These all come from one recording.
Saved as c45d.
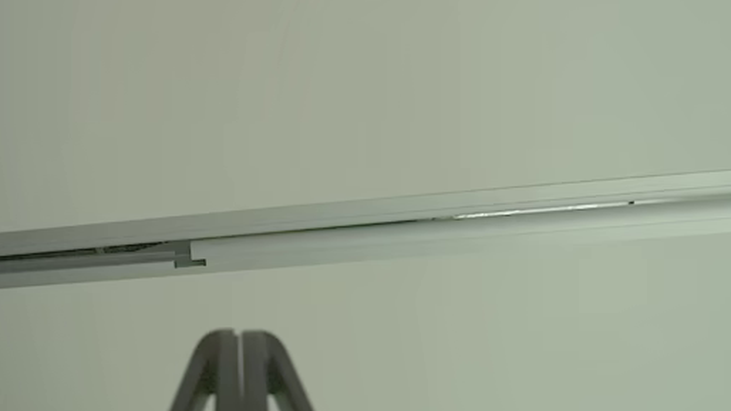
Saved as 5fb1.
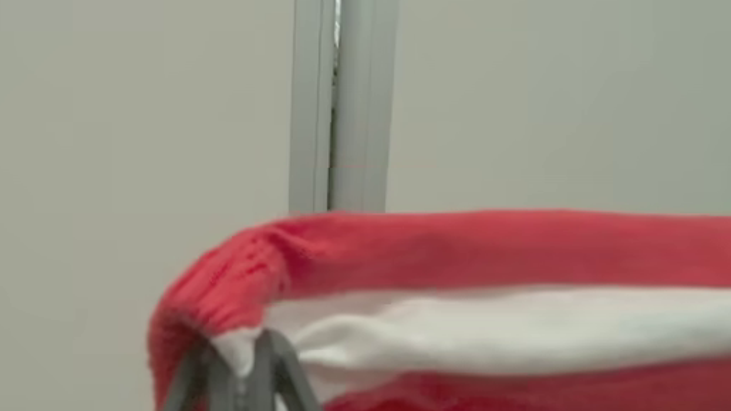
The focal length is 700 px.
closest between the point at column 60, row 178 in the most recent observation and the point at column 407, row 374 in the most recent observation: the point at column 407, row 374 in the most recent observation
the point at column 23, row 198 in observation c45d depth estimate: 0.675 meters
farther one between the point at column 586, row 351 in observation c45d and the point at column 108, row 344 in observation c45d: the point at column 586, row 351 in observation c45d
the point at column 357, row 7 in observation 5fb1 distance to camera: 0.504 meters
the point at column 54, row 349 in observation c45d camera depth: 0.745 meters
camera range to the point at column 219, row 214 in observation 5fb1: 0.463 meters
